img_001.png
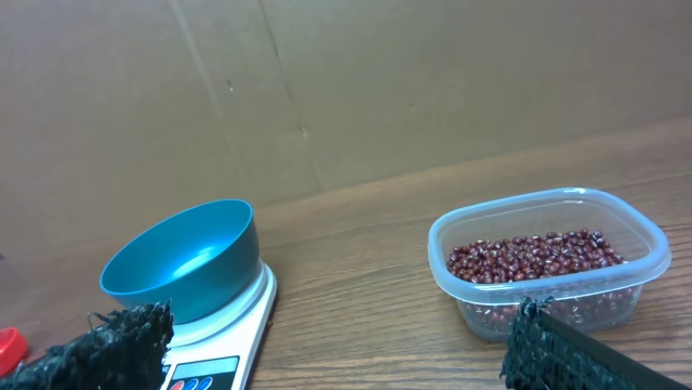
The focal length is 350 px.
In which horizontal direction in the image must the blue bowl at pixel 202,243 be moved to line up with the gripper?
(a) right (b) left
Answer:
(a) right
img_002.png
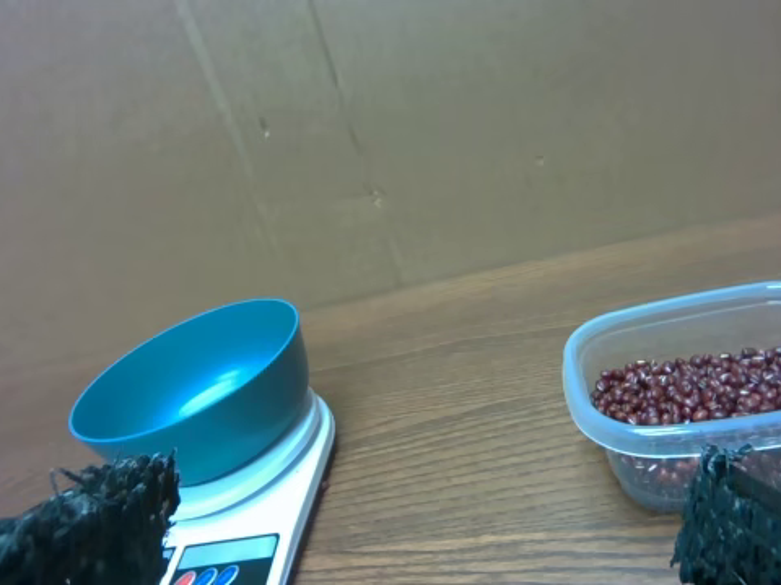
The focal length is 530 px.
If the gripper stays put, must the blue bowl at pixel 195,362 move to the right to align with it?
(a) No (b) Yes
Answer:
(b) Yes
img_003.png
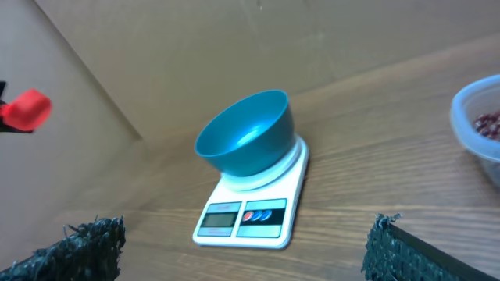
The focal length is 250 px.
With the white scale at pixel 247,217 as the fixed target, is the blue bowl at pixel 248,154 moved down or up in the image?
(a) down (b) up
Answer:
(a) down
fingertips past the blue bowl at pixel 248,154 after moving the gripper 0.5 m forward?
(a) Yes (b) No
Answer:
(a) Yes
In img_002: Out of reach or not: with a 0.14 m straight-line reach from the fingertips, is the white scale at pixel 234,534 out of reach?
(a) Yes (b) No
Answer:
(a) Yes
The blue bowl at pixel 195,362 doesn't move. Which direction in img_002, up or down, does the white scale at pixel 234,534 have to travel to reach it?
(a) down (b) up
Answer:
(b) up
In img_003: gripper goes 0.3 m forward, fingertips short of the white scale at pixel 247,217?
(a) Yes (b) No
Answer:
(b) No
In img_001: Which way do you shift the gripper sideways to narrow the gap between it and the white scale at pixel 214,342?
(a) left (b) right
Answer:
(a) left
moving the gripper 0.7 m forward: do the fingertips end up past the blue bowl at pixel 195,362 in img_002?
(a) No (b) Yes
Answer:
(b) Yes
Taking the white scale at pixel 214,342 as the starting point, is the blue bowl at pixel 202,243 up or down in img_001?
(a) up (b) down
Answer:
(a) up
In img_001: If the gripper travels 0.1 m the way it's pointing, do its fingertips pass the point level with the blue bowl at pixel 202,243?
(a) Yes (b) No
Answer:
(b) No
